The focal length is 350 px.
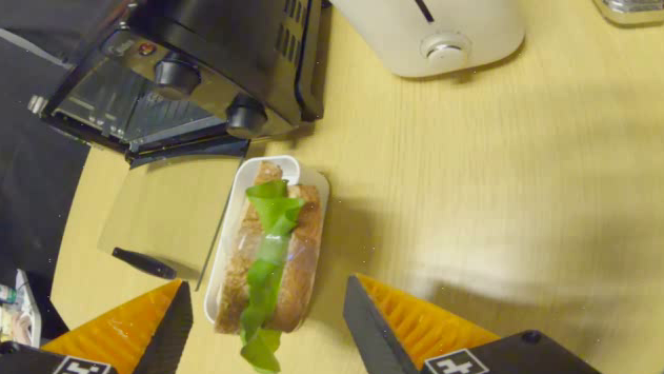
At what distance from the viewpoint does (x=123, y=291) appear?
39.2 cm

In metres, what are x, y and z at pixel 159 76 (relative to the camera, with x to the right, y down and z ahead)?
(-0.110, -0.081, 0.188)

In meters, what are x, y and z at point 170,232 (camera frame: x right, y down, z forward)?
(-0.184, 0.064, 0.362)

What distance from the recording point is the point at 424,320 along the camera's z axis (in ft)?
0.361

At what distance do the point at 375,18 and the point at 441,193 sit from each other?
0.129 m

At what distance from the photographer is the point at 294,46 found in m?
0.265

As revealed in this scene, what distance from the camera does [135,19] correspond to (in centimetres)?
15.3

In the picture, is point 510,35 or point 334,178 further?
point 334,178

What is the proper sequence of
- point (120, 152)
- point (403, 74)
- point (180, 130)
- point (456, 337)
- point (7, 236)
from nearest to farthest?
point (456, 337) < point (403, 74) < point (180, 130) < point (120, 152) < point (7, 236)

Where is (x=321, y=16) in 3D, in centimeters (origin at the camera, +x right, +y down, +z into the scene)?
(-0.3, -21.1, 33.3)

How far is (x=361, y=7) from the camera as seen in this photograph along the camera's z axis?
0.577 feet

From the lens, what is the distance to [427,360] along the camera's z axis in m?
0.081

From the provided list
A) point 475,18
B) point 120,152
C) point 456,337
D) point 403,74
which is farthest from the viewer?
point 120,152

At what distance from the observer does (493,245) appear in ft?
0.600

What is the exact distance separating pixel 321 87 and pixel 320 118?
0.038m

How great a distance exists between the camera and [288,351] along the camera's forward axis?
0.731 ft

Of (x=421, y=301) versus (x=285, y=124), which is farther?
(x=285, y=124)

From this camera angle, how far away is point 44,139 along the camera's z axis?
0.912 meters

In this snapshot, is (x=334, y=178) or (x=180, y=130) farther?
(x=180, y=130)

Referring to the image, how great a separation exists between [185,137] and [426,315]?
31.1 cm

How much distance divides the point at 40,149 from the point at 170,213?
41.18 inches

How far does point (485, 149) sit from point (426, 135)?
1.78 inches

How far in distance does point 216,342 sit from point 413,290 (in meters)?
0.182
